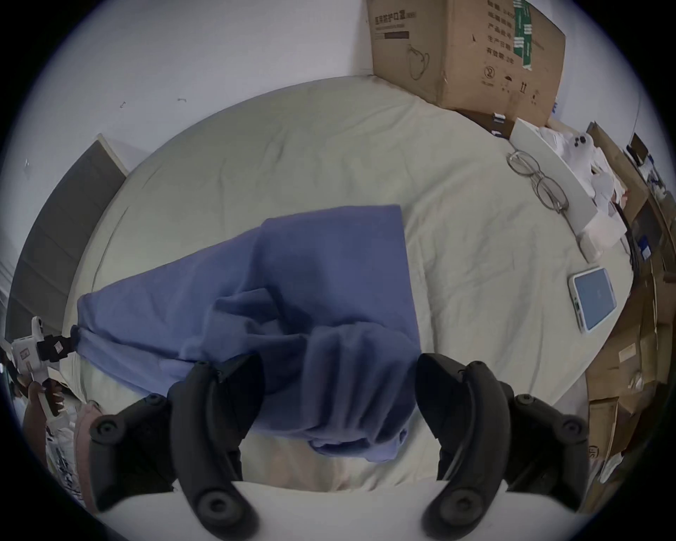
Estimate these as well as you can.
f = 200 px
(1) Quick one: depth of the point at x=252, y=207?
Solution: Approximately 227 mm.
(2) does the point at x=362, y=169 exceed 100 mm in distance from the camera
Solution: yes
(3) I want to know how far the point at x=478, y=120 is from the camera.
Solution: Roughly 325 mm.
